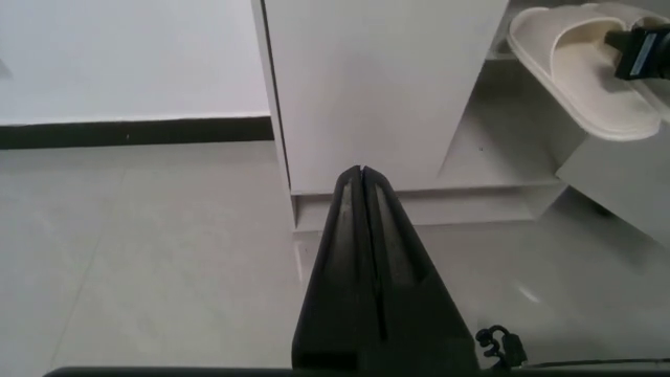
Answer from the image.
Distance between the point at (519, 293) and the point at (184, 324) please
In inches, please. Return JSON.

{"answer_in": 25.1}

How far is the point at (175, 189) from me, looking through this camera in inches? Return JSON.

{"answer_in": 30.4}

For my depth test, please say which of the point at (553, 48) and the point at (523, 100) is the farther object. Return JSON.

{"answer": "point at (523, 100)"}

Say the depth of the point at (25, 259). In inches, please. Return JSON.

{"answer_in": 26.8}

